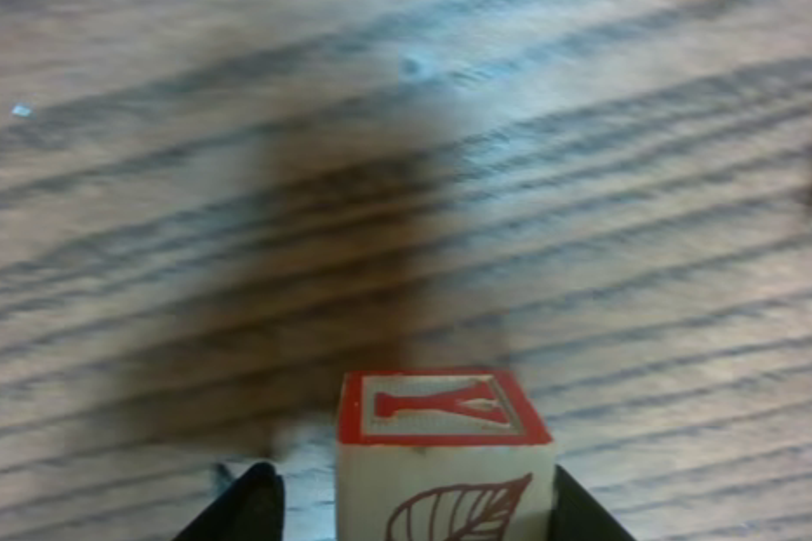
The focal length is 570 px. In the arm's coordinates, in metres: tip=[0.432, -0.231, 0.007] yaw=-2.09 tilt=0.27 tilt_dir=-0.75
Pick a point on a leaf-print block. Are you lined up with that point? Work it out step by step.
Leaf-print block: pixel (445, 456)
Where the gripper would land: (394, 495)
Gap right in the image: about 0.006 m
Gap up in the image: about 0.016 m
Image right, in the arm's axes = (cos(yaw), sin(yaw)) = (cos(-2.09), sin(-2.09)) = (-0.496, -0.868)
Image up, in the arm's axes = (-sin(yaw), cos(yaw)) = (0.868, -0.496)
Move = gap right * image right + gap up * image up = 0.006 * (-0.496, -0.868) + 0.016 * (0.868, -0.496) = (0.011, -0.013) m
Target = tip + move = (0.432, -0.231) + (0.011, -0.013) = (0.443, -0.244) m
Distance to move = sqrt(0.011^2 + (-0.013)^2) = 0.017 m
Lined up (within 0.02 m)? 0.017 < 0.02, so yes
